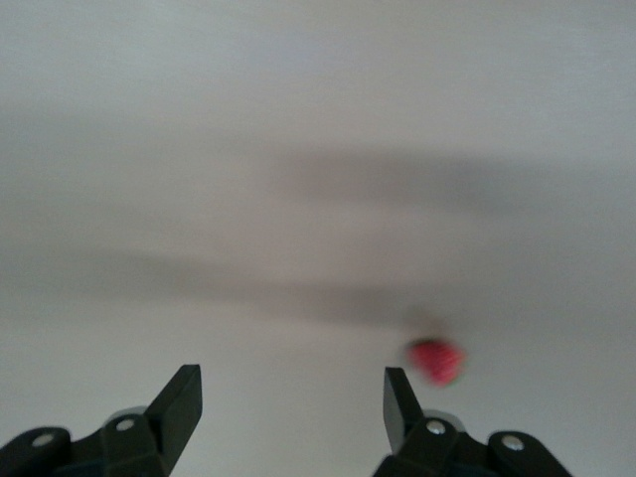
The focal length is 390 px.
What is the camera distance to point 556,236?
262mm

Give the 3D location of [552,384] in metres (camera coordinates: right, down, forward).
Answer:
(0.187, 0.116, 0.307)

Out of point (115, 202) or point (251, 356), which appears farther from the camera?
point (251, 356)

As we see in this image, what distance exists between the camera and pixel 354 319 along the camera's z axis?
11.16 inches

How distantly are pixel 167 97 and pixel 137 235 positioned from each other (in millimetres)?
93

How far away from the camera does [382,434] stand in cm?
32.4

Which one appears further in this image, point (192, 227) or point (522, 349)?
point (522, 349)

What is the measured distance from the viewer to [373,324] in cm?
28.5

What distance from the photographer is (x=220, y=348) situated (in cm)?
29.1

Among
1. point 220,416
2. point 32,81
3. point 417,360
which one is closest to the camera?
point 32,81

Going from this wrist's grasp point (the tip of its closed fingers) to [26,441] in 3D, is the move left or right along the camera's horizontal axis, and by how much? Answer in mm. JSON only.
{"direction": "left", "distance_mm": 66}

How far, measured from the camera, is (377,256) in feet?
0.873

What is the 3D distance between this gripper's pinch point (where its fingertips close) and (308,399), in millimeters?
162

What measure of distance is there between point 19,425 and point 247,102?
324 mm

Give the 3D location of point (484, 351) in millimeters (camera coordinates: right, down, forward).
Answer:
(126, 86, 295)

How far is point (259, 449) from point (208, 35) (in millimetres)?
317

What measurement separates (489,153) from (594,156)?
6.8cm

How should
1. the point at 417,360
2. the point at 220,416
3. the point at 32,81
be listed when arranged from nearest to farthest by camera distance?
1. the point at 32,81
2. the point at 417,360
3. the point at 220,416

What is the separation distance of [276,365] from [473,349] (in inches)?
5.99

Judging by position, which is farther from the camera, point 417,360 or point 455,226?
point 417,360

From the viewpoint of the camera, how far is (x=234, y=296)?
0.905 ft

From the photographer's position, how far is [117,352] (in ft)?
0.956

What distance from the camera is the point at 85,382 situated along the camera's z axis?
0.301m

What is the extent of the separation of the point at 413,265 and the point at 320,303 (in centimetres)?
7.2

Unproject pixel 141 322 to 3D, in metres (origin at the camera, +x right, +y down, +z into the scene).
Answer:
(-0.132, 0.061, 0.282)

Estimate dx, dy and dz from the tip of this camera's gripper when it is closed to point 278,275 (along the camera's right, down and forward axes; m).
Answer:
(-0.018, -0.035, 0.106)

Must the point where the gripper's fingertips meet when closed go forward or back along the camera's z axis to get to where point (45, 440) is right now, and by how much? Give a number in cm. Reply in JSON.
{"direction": "back", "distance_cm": 6.2}
